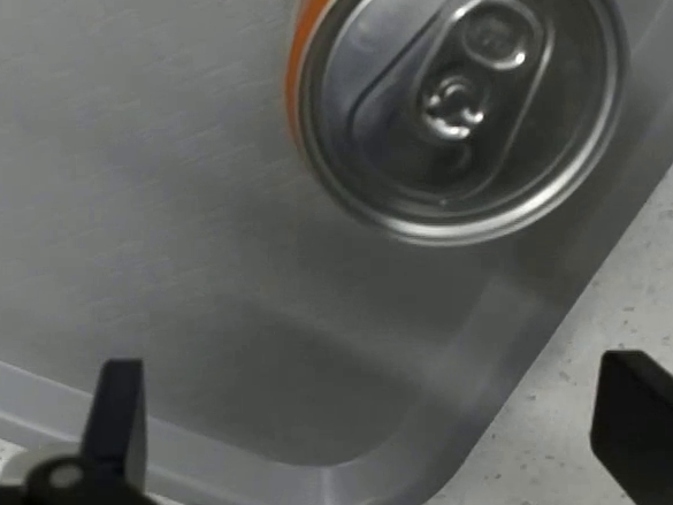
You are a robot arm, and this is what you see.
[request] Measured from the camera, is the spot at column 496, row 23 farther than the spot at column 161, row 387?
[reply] no
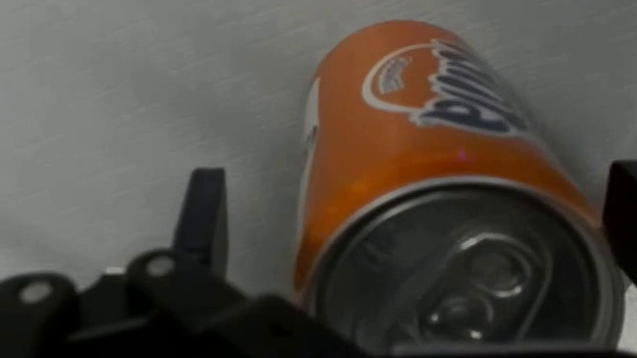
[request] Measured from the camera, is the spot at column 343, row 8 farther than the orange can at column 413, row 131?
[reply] yes
